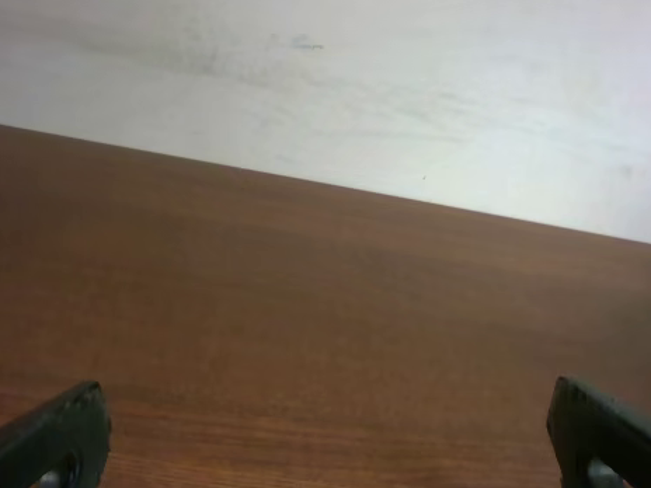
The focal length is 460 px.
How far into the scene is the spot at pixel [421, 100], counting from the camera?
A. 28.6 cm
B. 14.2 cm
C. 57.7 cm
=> C.
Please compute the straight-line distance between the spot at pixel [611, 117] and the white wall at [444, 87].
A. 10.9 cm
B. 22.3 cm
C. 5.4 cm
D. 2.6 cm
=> B.
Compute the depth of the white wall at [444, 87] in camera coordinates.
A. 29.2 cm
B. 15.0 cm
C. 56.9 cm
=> C.
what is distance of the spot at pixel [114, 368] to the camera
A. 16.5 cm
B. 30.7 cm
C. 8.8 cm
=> B.
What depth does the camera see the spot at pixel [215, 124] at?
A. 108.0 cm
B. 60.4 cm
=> B.
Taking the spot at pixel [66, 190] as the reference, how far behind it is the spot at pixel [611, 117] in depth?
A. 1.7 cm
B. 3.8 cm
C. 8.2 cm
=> C.
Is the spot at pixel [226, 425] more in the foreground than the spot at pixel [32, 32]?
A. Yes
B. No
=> A.
